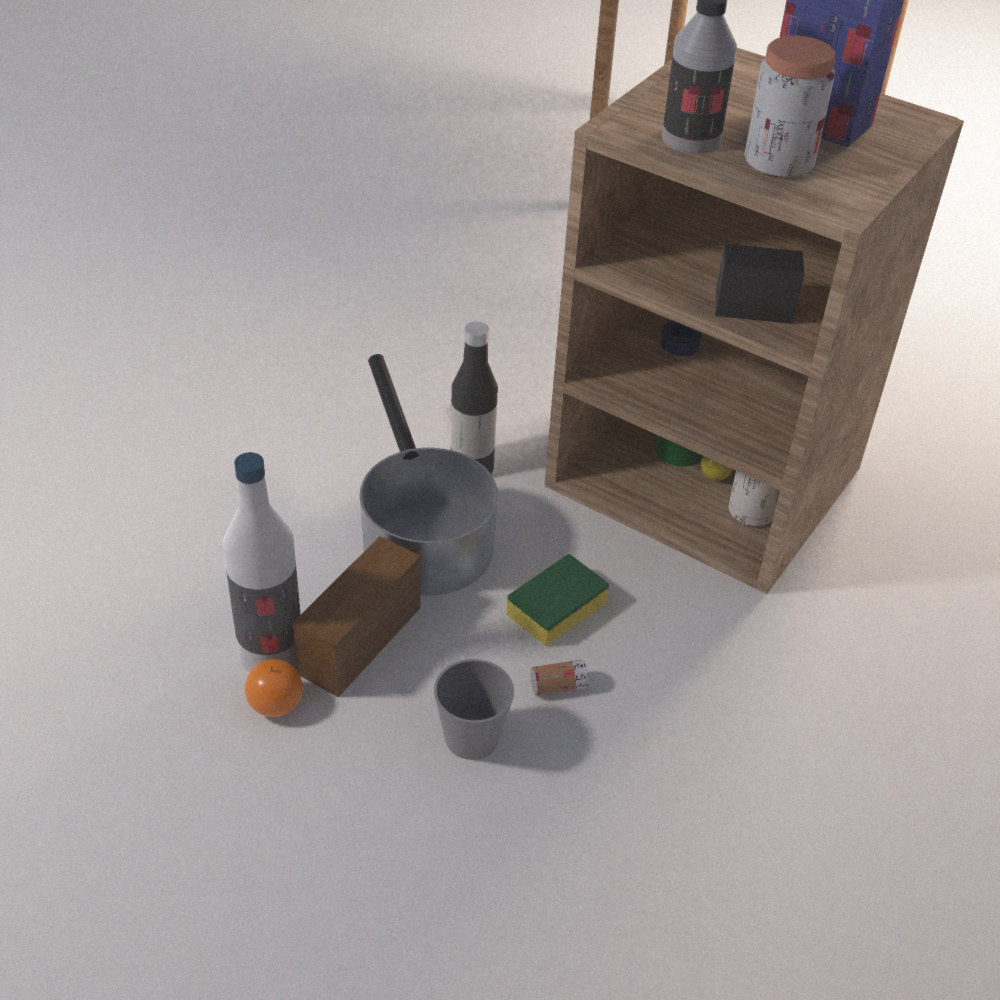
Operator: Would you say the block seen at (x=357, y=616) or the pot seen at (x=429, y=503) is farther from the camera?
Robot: the pot
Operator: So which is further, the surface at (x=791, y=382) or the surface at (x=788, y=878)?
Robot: the surface at (x=791, y=382)
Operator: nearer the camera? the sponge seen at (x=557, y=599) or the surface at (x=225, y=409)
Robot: the sponge seen at (x=557, y=599)
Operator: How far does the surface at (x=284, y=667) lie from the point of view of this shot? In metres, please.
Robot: 1.51 m
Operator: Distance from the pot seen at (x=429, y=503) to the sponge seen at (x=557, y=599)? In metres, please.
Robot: 0.25 m
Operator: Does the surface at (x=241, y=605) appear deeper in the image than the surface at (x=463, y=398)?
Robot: no
